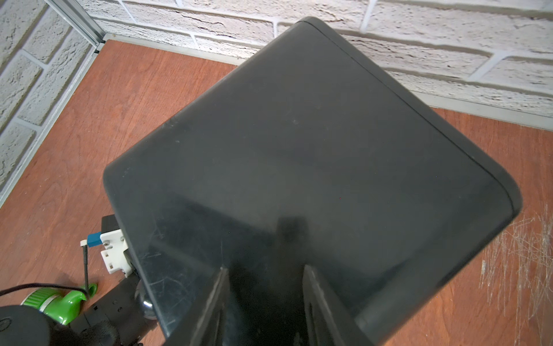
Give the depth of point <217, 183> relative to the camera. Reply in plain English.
The depth is 12.7 cm.
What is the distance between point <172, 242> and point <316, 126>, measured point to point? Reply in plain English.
Roughly 11.4 cm in a straight line.
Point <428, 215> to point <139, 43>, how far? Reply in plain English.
Looks like 56.9 cm.
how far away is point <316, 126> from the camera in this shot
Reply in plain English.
Its depth is about 13.4 cm.
